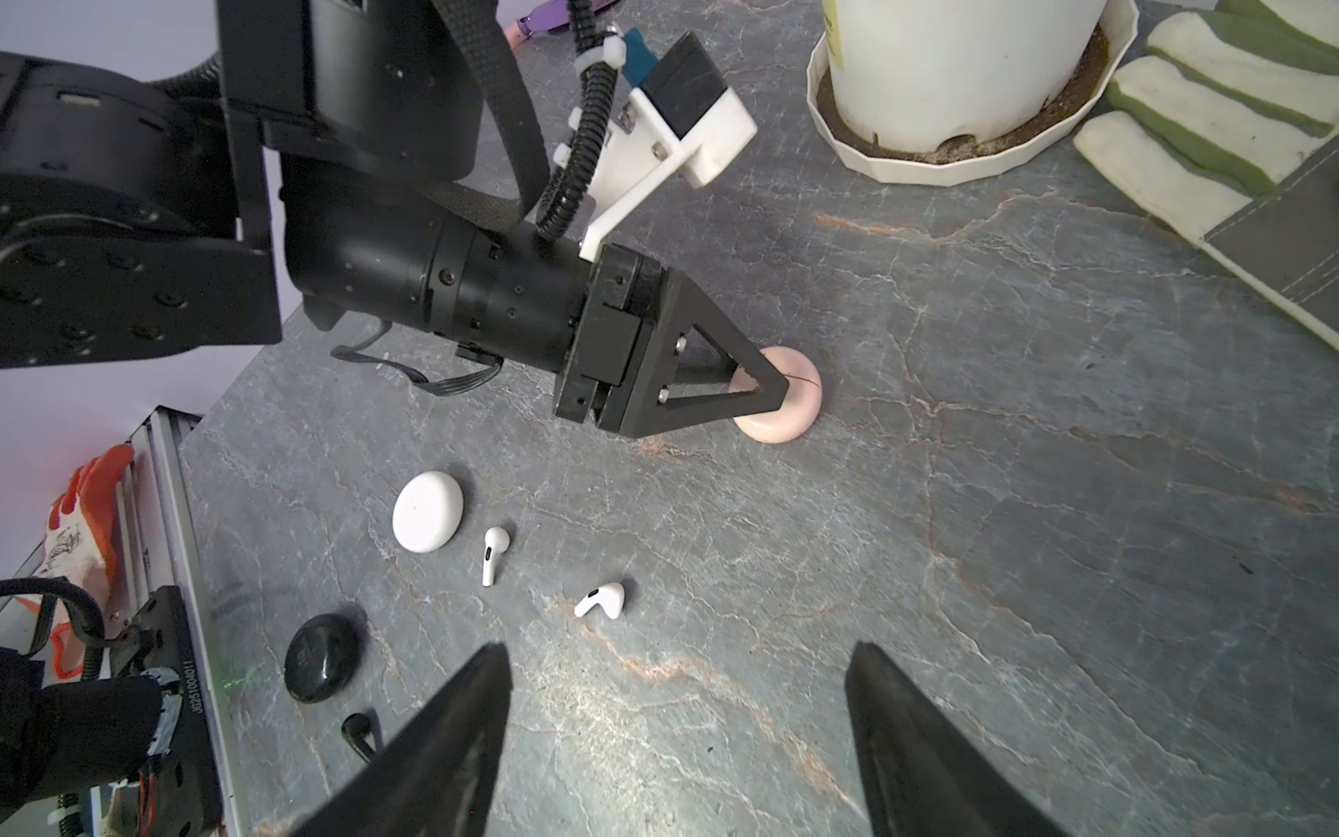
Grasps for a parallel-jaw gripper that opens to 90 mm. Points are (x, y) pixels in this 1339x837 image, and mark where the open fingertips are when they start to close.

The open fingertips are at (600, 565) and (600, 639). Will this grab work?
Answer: Yes

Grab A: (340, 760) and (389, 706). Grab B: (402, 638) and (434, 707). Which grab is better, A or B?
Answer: A

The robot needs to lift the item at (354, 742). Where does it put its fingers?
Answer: [[347, 752], [381, 712]]

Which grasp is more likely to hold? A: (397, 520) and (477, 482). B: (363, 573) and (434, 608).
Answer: A

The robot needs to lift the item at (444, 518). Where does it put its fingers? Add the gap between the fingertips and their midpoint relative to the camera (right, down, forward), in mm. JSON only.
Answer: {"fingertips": [[418, 570], [453, 459]], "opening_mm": 71, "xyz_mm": [-164, 71, 320]}

